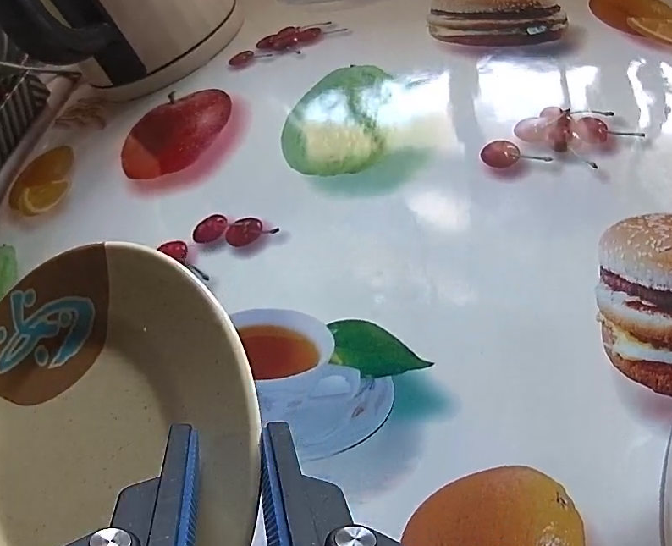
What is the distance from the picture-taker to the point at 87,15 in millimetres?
297

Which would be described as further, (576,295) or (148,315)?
(576,295)

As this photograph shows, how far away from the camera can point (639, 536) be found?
5.42 inches

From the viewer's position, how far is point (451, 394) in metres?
0.185

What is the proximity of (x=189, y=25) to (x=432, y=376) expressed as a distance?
0.980 ft

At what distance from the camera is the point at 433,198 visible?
0.770 ft

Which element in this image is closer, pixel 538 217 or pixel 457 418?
pixel 457 418

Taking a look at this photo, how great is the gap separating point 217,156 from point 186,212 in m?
0.041

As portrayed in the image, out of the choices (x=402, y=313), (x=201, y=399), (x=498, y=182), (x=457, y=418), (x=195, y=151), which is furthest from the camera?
(x=195, y=151)

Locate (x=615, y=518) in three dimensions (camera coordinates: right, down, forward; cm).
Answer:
(9.9, 7.8, 14.4)

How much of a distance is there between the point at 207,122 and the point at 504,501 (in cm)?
27.2

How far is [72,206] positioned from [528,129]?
28.3 cm

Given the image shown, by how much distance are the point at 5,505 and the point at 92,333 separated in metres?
0.071

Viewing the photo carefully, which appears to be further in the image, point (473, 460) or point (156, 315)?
point (473, 460)

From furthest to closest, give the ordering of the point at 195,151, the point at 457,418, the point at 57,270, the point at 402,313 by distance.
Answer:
the point at 195,151 > the point at 402,313 > the point at 457,418 > the point at 57,270

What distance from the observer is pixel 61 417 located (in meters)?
0.146

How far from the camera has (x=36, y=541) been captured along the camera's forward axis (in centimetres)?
12.9

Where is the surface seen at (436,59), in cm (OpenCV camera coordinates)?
(6.4, -12.6, 28.9)

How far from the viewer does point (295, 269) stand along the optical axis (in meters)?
0.234

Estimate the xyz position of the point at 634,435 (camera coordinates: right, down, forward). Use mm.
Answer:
(109, 54, 157)

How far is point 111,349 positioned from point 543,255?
0.169 meters

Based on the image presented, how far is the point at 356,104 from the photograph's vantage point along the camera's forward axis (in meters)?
0.284

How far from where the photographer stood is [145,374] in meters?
0.141
